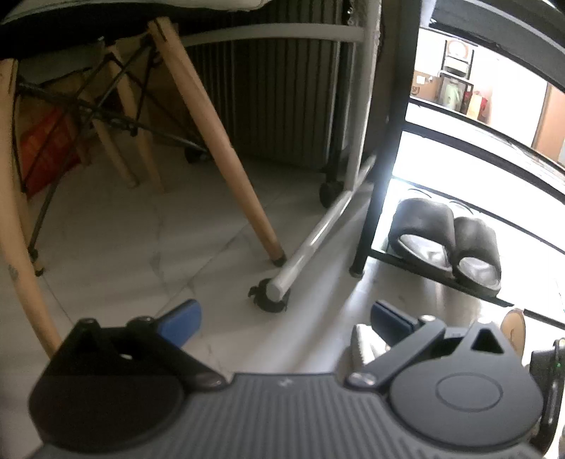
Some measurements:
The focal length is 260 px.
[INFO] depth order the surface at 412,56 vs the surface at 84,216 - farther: surface at 84,216
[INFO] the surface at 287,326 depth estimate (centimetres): 35
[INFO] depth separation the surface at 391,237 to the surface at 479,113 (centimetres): 149
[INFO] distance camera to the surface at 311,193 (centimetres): 61
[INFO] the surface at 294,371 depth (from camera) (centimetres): 30
